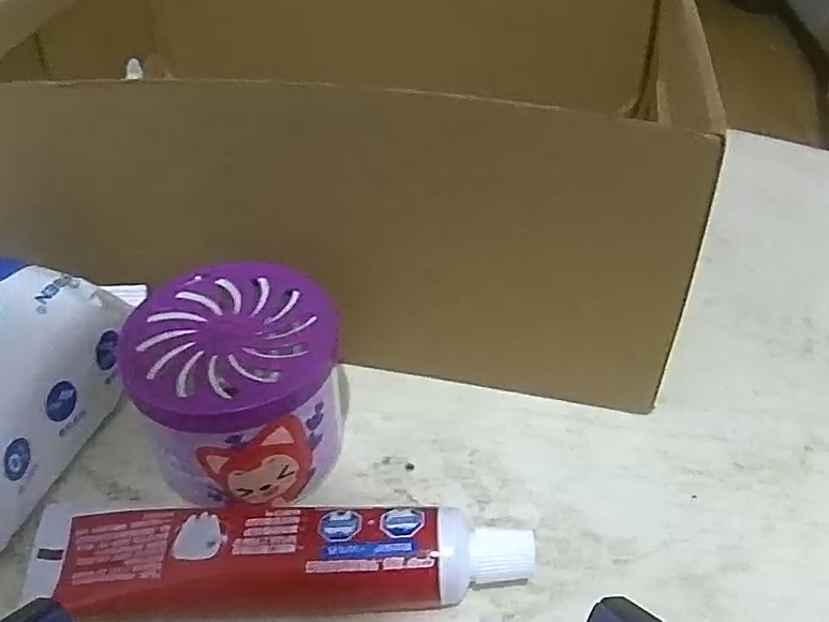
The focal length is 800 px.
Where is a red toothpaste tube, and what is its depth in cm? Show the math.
Pixel: (254, 554)
Edge pixels: (279, 506), (279, 613)
Size in pixels = 613 − 506 = 107 px
True size ≈ 3.1 cm
Depth = focal length × true size ÷ size in pixels = 800 × 3.1 ÷ 107 = 23.2 cm
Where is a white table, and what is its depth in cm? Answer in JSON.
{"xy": [769, 499], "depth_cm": 24.2}
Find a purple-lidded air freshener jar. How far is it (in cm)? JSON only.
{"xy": [238, 379], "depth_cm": 21.2}
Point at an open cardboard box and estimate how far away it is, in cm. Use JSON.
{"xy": [319, 219], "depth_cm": 25.0}
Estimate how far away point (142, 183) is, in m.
0.259
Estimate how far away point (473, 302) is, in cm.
25.7
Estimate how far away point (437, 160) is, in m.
0.221
